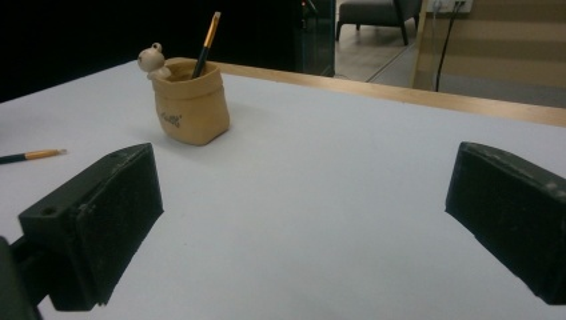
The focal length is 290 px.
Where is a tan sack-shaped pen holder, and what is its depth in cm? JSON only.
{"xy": [194, 116], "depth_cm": 31.1}
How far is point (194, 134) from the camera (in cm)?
32.1
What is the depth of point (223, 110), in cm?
33.6
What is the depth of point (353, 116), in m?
0.36
